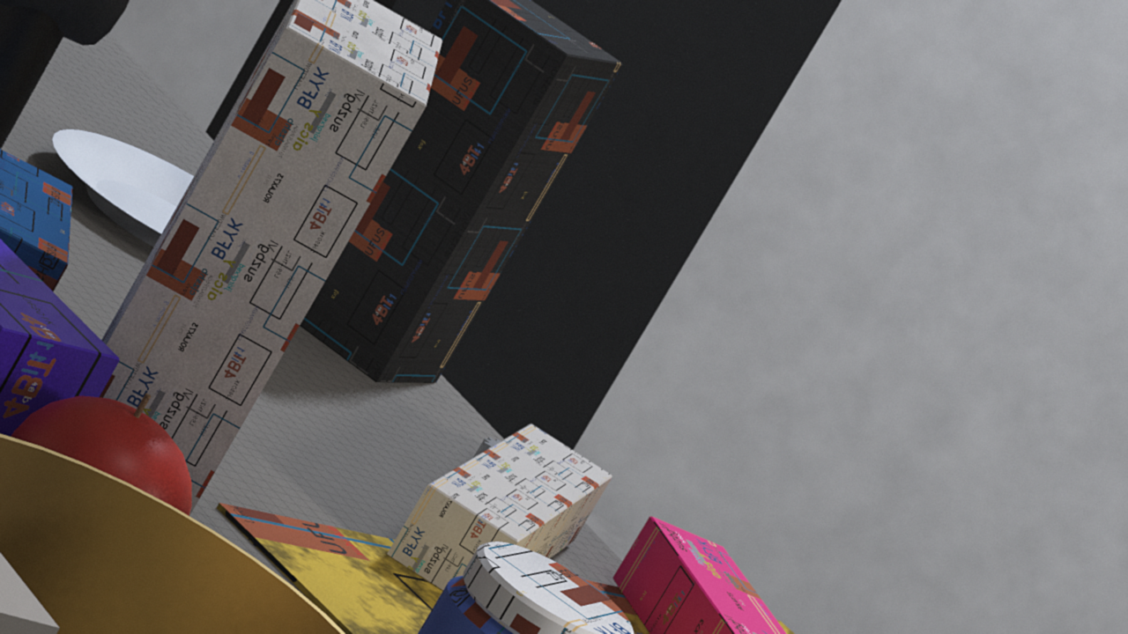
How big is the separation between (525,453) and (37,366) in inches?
16.29

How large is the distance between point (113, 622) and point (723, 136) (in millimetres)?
2066

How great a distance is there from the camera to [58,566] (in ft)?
5.303

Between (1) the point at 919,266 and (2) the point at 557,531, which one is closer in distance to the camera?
(2) the point at 557,531

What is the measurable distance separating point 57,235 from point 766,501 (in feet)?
9.172

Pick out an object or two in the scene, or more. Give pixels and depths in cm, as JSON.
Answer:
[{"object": "box", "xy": [460, 187], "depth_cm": 233.8}]

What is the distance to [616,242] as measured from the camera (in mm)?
3652

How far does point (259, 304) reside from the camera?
1.908 metres

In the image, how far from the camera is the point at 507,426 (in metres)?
3.691

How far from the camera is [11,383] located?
1851 millimetres

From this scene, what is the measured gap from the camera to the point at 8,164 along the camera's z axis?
81.99 inches

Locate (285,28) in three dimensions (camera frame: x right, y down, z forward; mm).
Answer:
(-114, -118, 1892)

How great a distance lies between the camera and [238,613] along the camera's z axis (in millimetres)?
1613

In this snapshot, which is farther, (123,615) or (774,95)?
(774,95)

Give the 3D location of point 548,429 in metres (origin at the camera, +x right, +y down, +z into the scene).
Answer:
(-0.012, 0.090, 3.715)

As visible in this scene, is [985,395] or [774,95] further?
[985,395]

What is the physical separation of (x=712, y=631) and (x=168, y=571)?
1.894ft

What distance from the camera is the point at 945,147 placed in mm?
4687
